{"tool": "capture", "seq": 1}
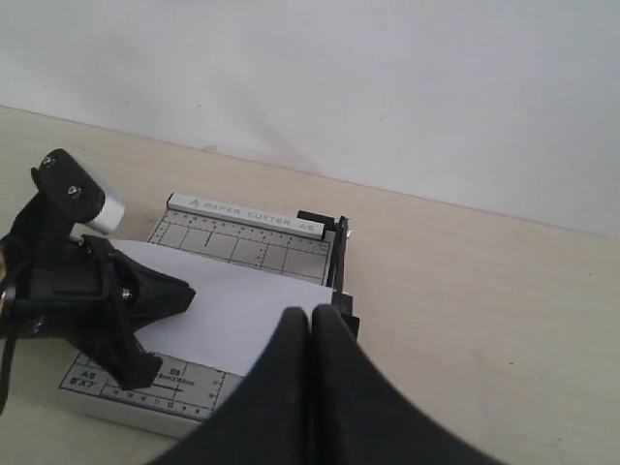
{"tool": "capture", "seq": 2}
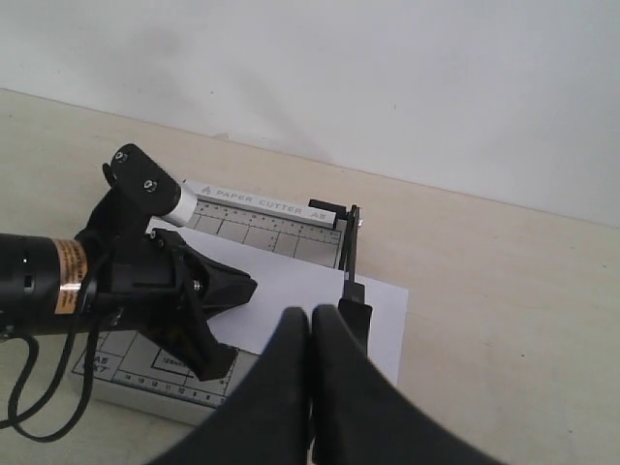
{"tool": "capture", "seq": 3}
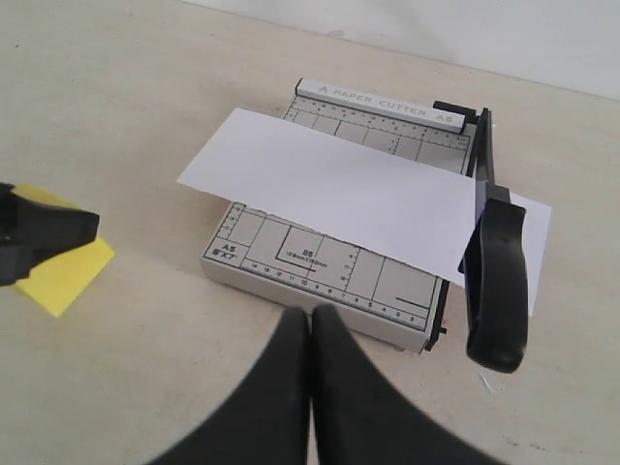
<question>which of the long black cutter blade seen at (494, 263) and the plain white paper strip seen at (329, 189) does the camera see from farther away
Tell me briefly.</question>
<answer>the plain white paper strip</answer>
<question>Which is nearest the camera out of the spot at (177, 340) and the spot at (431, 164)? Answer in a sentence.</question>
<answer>The nearer one is the spot at (177, 340).</answer>
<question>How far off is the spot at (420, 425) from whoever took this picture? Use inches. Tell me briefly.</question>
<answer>2.7 in or so.</answer>
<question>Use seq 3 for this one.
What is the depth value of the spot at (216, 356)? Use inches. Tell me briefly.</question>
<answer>Around 14.1 in.</answer>
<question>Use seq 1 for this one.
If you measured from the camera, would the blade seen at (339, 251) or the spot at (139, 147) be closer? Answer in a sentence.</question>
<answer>It's the blade seen at (339, 251).</answer>
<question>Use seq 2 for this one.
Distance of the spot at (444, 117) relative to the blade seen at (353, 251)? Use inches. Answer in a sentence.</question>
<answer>That's roughly 9.2 in.</answer>
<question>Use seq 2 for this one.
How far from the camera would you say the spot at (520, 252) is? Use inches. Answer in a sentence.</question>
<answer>I'd estimate 21.2 in.</answer>
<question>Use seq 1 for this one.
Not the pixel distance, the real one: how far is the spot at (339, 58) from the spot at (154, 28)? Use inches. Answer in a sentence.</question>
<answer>That's roughly 8.4 in.</answer>
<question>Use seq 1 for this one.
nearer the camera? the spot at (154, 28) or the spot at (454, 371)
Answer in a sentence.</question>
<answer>The nearer one is the spot at (454, 371).</answer>
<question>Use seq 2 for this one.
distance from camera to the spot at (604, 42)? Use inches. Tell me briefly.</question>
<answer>Roughly 17.6 in.</answer>
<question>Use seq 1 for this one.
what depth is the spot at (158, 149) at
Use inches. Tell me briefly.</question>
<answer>About 25.1 in.</answer>
